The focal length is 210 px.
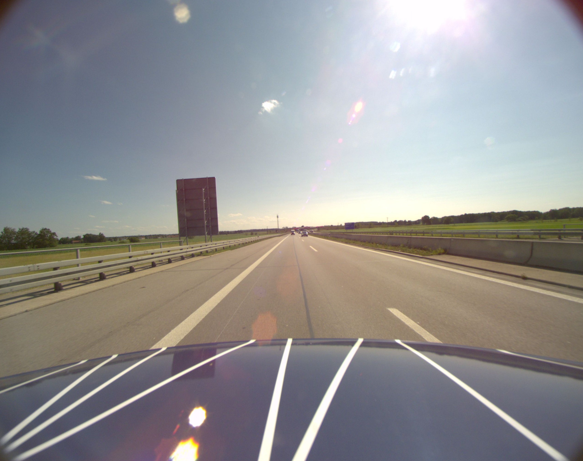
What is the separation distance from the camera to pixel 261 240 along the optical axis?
37181mm

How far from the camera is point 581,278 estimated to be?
5.59m

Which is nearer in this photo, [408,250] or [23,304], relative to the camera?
[23,304]

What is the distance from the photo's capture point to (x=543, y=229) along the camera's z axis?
17.7 metres

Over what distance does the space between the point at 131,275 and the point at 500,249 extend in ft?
47.3

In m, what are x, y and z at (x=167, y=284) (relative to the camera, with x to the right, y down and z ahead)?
(-4.19, 1.84, 7.01)

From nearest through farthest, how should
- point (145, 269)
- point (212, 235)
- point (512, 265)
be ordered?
point (512, 265) → point (145, 269) → point (212, 235)

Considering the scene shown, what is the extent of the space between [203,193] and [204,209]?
7.41 ft

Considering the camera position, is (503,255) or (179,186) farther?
(179,186)

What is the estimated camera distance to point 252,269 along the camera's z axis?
31.9ft

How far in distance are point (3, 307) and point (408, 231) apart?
1720 inches

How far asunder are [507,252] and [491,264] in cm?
66

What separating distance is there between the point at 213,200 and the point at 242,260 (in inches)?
405

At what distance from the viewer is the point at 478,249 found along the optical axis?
8.94 meters

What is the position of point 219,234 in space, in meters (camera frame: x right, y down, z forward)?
(-7.07, 0.42, 20.44)

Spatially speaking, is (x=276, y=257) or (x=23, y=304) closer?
(x=23, y=304)

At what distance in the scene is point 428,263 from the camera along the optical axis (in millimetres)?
9557

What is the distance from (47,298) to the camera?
555 cm

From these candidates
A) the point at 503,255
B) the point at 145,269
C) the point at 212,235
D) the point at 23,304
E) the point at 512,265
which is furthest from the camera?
the point at 212,235

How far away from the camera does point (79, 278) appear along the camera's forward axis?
6.05 meters

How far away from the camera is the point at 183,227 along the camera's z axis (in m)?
20.2

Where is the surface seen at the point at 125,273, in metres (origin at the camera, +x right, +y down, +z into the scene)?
(-7.28, 1.87, 9.10)

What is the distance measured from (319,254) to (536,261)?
9801 millimetres
